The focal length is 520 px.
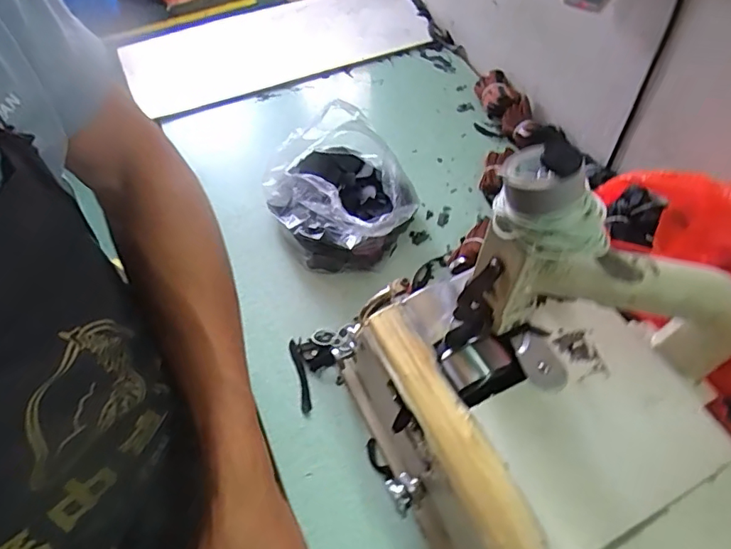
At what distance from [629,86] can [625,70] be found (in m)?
0.021

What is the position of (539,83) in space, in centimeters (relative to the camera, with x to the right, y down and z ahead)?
(27.7, -30.4, 82.7)

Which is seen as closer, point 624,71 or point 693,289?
point 693,289

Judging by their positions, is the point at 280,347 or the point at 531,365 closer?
the point at 531,365

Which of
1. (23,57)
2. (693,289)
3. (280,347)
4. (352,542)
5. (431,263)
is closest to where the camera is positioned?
(23,57)

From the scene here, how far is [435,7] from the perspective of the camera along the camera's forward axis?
3.191ft

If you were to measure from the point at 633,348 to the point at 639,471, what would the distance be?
0.373 feet

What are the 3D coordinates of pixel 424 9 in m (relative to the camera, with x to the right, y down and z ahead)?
(0.114, -0.512, 1.004)

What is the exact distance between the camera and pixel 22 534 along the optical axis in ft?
0.906

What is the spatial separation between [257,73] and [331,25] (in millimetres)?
191

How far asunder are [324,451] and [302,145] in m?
0.405

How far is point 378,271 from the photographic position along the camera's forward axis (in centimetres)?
67.7

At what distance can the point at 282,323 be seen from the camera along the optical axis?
645 mm

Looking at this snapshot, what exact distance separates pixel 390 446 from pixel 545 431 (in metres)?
0.179

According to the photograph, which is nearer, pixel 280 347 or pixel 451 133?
pixel 280 347

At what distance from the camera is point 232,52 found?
3.553ft

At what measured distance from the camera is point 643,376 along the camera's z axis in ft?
1.493

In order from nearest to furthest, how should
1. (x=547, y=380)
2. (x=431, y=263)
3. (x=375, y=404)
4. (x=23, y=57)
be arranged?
(x=23, y=57)
(x=547, y=380)
(x=375, y=404)
(x=431, y=263)

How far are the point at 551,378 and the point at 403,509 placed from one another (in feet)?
0.598

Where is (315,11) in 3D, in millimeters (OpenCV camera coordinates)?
(-96, -508, 1001)

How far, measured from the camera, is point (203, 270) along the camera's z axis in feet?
1.156

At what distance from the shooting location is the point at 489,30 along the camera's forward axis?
87.5 centimetres

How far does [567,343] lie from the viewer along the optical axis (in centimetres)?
47.4
